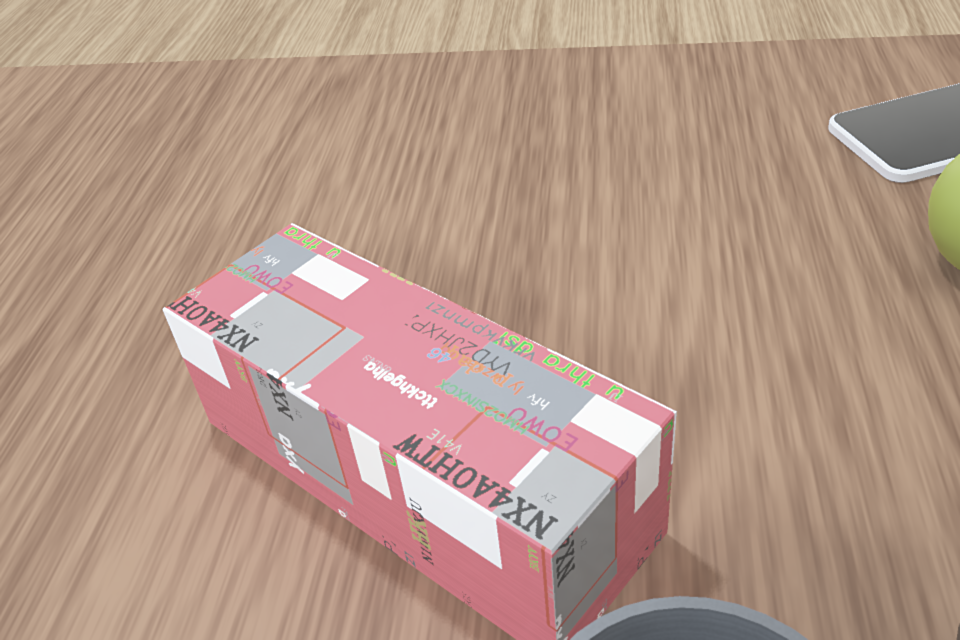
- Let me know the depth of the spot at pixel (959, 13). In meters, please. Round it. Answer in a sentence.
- It's 2.14 metres away.
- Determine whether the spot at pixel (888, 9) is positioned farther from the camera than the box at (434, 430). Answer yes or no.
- yes
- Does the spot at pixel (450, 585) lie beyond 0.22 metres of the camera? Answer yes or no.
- yes
